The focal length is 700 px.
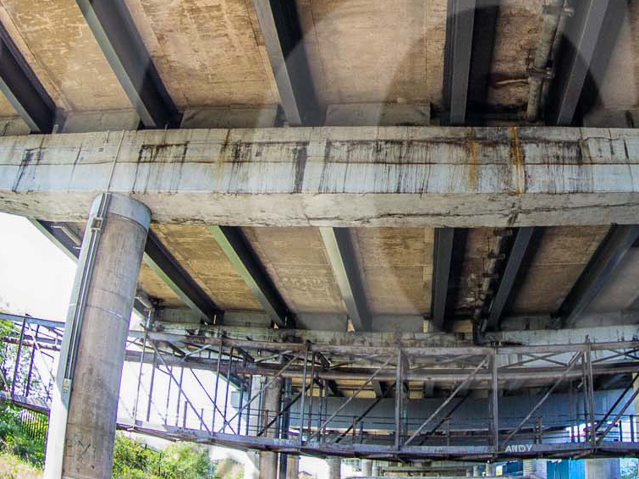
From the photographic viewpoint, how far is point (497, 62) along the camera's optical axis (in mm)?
12367

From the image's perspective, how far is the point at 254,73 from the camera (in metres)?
13.7

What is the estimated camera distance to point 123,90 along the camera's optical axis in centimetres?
1473

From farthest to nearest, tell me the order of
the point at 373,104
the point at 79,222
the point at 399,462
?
the point at 399,462 → the point at 79,222 → the point at 373,104

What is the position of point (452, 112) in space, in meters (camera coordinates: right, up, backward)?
(2.59, 2.45, -12.89)

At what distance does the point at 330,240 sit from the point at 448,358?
1100 cm

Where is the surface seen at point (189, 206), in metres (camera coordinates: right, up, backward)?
(-2.47, 0.76, -15.01)

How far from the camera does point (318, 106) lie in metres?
14.2

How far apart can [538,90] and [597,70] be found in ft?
3.87

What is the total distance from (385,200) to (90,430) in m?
6.90

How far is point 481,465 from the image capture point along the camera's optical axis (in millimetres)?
66954

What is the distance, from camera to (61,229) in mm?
21908

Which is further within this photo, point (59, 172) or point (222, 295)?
point (222, 295)

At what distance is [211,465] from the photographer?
44757mm

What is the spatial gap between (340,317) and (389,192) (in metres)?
13.8

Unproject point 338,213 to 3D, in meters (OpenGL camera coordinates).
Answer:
(0.51, 0.56, -14.10)

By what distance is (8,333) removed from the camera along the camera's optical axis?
2496 centimetres

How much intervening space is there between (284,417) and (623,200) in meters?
16.4

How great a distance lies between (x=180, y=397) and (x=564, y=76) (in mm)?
19225

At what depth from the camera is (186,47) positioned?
13330mm

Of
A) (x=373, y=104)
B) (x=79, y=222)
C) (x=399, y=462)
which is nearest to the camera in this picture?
(x=373, y=104)

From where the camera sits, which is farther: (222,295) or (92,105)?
(222,295)
